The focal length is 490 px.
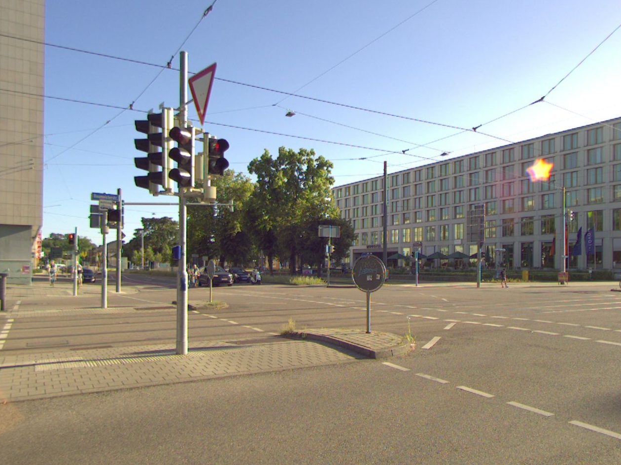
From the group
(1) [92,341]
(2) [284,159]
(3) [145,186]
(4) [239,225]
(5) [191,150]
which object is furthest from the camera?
(4) [239,225]

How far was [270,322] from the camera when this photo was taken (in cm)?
1126

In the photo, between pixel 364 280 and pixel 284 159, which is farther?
pixel 284 159

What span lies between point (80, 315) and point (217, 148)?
7276 mm

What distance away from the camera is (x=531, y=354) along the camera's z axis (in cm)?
743

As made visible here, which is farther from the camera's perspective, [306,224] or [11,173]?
[306,224]

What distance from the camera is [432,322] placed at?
36.6 ft

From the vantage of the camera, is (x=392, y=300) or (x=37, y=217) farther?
(x=37, y=217)

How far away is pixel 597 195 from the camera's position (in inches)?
2923

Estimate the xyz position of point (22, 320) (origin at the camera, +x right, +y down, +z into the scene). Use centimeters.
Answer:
(-671, 197, 1116)

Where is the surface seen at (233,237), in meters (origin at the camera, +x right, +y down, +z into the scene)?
(-12.59, 0.89, 78.75)

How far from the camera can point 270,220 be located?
66.4 meters

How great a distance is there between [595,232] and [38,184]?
73.7 m

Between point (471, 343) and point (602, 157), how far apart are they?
78110 millimetres

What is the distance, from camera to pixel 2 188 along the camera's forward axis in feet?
111

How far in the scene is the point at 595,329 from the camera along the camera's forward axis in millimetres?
10228

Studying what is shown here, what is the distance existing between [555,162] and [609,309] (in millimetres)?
73714

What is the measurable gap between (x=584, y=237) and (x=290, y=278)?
48.6 meters

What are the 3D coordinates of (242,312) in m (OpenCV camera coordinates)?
(-1.89, 2.14, 13.31)

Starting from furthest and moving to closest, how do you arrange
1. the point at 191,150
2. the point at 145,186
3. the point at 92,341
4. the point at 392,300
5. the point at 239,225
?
the point at 239,225 → the point at 392,300 → the point at 92,341 → the point at 191,150 → the point at 145,186

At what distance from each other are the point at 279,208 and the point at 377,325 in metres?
49.6

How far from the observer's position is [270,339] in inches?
316

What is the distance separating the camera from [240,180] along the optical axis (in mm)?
79687
